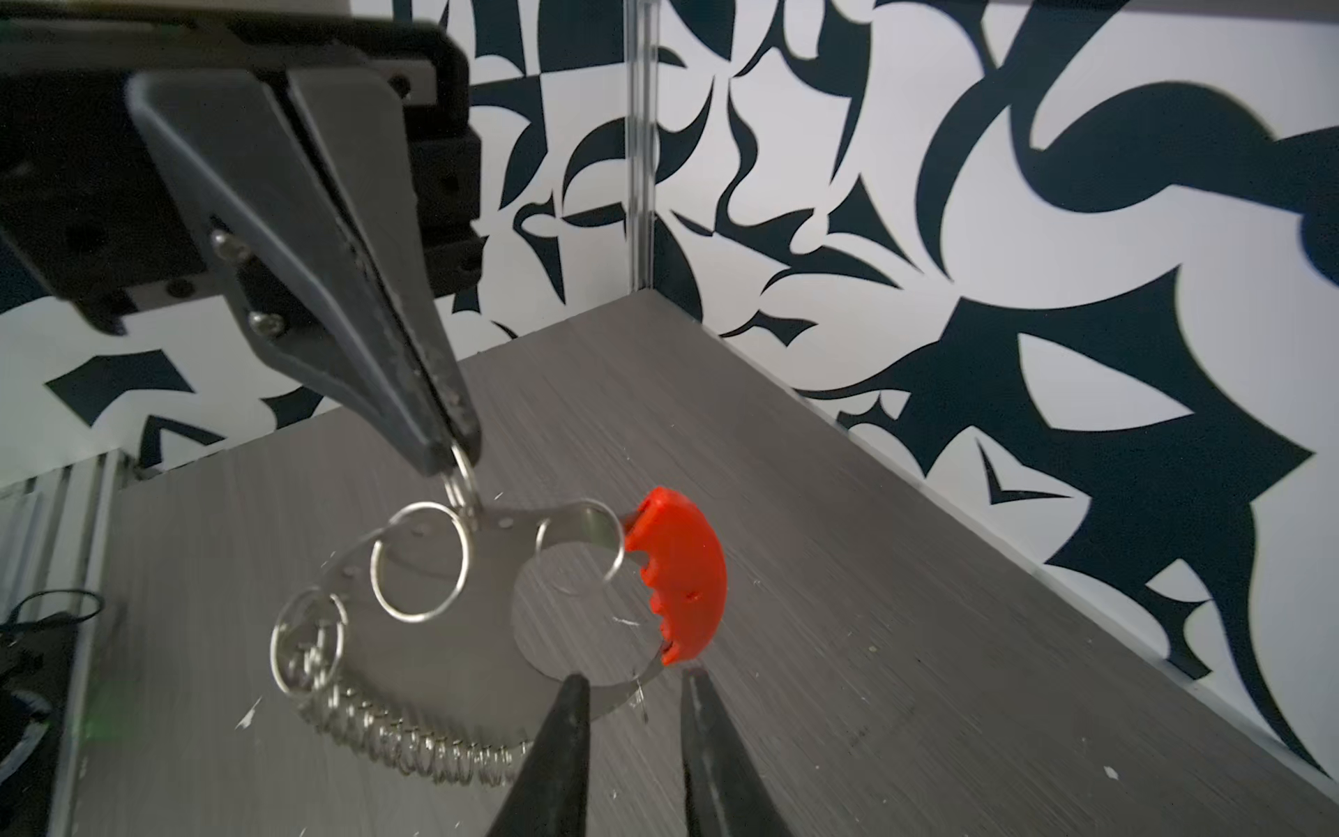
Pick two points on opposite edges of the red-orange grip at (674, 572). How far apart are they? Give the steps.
Real size ≈ 2.6 cm
Edge pixels: (643, 583), (723, 557)
Size in the image = √((723 − 643)² + (583 − 557)²) = 84 px
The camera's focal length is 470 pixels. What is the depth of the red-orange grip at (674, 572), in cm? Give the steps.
Distance = focal length × real size ÷ size in the image = 470 × 2.6 ÷ 84 = 14.5 cm
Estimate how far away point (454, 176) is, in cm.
14.1
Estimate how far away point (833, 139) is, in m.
0.484
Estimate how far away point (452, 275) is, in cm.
15.8
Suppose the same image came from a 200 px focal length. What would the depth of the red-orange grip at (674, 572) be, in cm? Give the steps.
Distance = focal length × real size ÷ size in the image = 200 × 2.6 ÷ 84 = 6.2 cm
